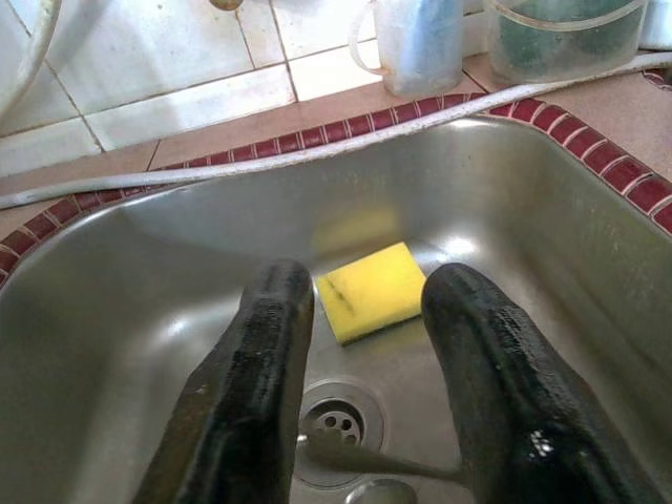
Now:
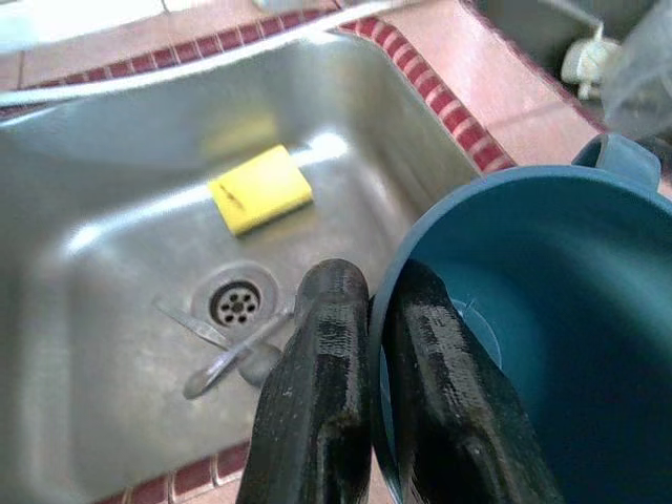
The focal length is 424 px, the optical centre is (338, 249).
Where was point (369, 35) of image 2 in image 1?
[526, 118]
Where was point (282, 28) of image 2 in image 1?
[420, 115]
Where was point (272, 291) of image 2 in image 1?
[379, 421]
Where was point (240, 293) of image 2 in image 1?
[339, 418]
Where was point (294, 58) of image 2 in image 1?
[429, 145]
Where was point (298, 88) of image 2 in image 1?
[430, 179]
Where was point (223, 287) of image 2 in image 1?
[319, 406]
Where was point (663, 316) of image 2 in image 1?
out of view
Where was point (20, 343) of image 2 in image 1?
[86, 444]
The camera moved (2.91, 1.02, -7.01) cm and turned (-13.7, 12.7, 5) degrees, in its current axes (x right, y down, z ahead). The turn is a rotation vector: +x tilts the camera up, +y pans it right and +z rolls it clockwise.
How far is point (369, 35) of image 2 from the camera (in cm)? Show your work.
Match in image 1: (526, 118)
Lens distortion: small
With the camera's turn undone = (526, 118) rotated by (13.7, -12.7, -5) degrees = (419, -3)
Disparity in x = 419 - 369 = 50 px
Pixels from centre = 419 - 338 = 81 px
Depth = (focal length × move right - pixels from centre × move ahead) / disparity = (424 × 2.91 - 81 × (-7.01)) / 50 = (1233.84 - (-567.81)) / 50 = 1801.65 / 50 = 36.0 cm
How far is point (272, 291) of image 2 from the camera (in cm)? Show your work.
Match in image 1: (379, 421)
Lens distortion: small
With the camera's turn undone = (379, 421) rotated by (13.7, -12.7, -5) degrees = (294, 311)
Disparity in x = 294 - 272 = 22 px
Pixels from centre = 294 - 338 = -44 px
Depth = (focal length × move right - pixels from centre × move ahead) / disparity = (424 × 2.91 - (-44) × (-7.01)) / 22 = (1233.84 - 308.44) / 22 = 925.4 / 22 = 42.1 cm
